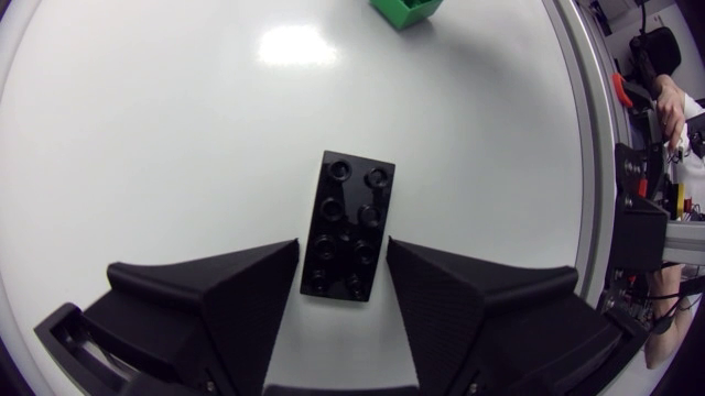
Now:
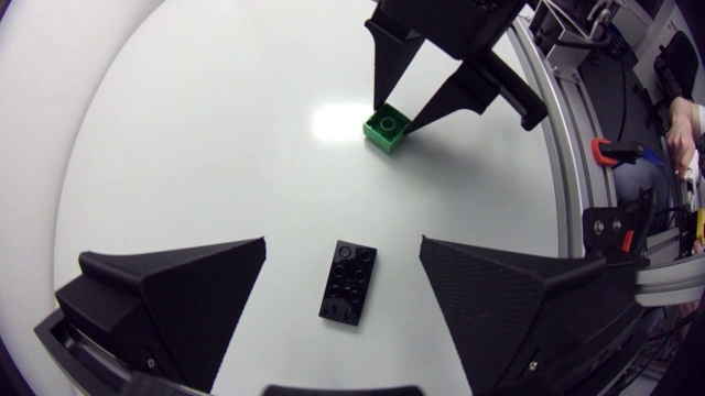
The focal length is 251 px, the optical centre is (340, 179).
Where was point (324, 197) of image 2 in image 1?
[294, 86]
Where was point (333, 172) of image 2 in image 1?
[308, 49]
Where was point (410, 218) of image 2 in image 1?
[431, 121]
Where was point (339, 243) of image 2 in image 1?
[328, 156]
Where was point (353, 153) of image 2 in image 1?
[338, 25]
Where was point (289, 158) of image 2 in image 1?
[237, 36]
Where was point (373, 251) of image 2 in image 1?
[390, 168]
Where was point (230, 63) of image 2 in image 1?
out of view
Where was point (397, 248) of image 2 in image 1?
[415, 166]
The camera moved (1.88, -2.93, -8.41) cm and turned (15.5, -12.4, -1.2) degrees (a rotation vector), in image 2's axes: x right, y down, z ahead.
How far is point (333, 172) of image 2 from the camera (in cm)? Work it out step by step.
In image 1: (308, 49)
Lens distortion: too large to triangulate
Estimated depth ~ 22.4 cm
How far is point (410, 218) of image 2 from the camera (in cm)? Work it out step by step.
In image 1: (431, 121)
Lens distortion: small
With the camera's turn undone = (431, 121) rotated by (-15.5, 12.4, 1.2) degrees = (496, 190)
Parallax in x = 496 - 410 = 86 px
Pixels from centre = 496 - 340 = 156 px
Depth = (focal length * move right - pixels from centre * move ahead) / parallax = (251 * 1.88 - 156 * (-8.41)) / 86 = (471.88 - (-1311.96)) / 86 = 1783.84 / 86 = 20.7 cm
